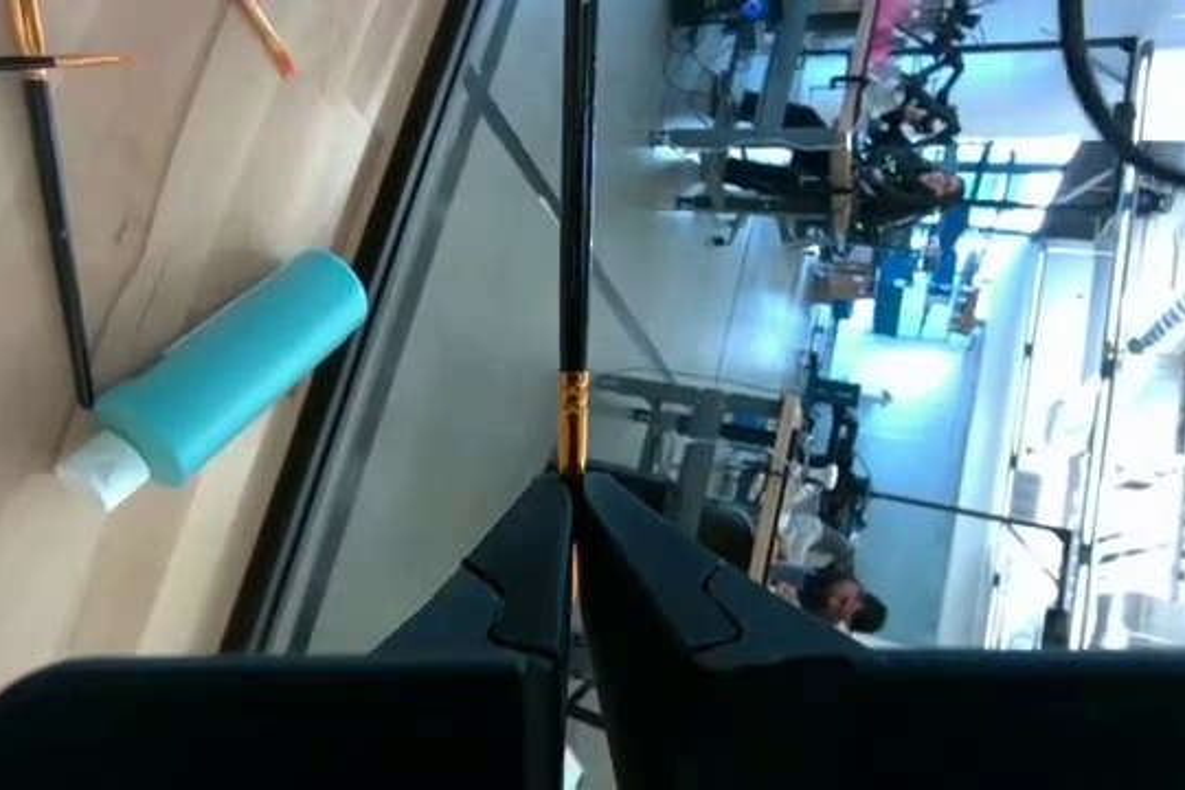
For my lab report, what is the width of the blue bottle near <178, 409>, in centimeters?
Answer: approximately 4.8 centimeters
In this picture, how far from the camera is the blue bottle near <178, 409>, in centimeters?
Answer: approximately 29.7 centimeters
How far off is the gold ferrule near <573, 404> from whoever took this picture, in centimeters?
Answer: approximately 10.4 centimeters
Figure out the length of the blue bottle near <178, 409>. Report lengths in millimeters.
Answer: approximately 160 millimeters
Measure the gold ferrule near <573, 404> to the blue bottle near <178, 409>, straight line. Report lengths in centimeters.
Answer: approximately 24.4 centimeters
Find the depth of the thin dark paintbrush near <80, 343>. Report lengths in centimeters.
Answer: approximately 29.6 centimeters
